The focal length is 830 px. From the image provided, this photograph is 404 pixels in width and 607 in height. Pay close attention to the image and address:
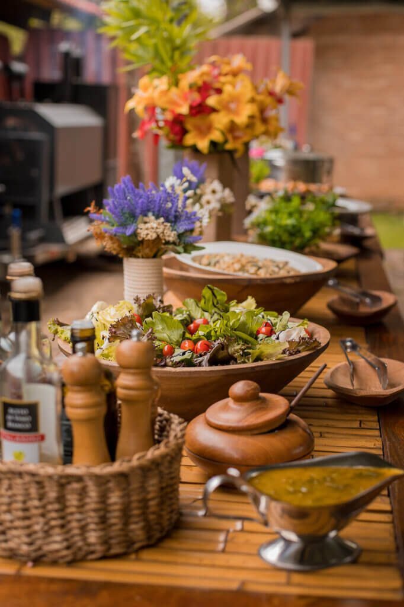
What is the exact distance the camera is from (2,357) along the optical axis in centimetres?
127

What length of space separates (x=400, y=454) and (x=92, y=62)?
1068cm

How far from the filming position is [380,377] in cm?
184

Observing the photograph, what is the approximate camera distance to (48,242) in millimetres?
7289

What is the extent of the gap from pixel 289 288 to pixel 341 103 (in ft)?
45.6

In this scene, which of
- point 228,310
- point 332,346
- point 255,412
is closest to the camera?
point 255,412

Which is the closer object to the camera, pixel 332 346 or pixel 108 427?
pixel 108 427

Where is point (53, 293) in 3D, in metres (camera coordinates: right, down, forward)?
(-1.32, -0.09, 7.36)

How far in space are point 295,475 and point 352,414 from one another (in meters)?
0.62

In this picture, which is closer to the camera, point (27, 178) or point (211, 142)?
point (211, 142)

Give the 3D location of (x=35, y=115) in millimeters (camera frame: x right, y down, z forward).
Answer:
(-1416, -1597, 7039)

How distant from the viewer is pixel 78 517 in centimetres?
105

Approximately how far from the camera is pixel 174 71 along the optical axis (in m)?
2.93

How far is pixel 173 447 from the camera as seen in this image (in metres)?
1.11

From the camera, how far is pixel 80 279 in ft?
26.4

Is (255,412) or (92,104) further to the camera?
(92,104)

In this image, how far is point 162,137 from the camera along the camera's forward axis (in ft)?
9.78

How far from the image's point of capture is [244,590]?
104cm

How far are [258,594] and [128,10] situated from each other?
2.36 metres

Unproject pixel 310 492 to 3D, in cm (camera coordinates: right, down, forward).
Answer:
(14, 25, 107)

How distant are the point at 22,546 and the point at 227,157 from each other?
7.37ft

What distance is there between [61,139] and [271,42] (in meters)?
7.61

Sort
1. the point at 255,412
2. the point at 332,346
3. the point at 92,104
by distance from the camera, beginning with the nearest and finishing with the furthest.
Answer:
1. the point at 255,412
2. the point at 332,346
3. the point at 92,104
